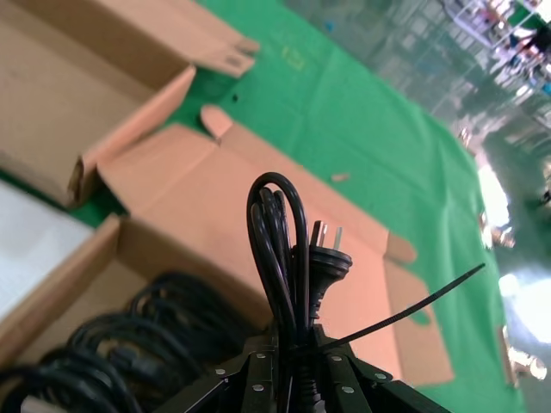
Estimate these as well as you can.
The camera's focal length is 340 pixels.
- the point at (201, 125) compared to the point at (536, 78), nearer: the point at (201, 125)
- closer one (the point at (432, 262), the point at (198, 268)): the point at (198, 268)
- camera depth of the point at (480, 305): 45.2 cm
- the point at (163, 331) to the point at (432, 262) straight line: 36.2 cm
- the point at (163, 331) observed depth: 22.9 cm
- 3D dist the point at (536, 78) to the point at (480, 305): 699.9 cm
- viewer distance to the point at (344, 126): 52.9 cm
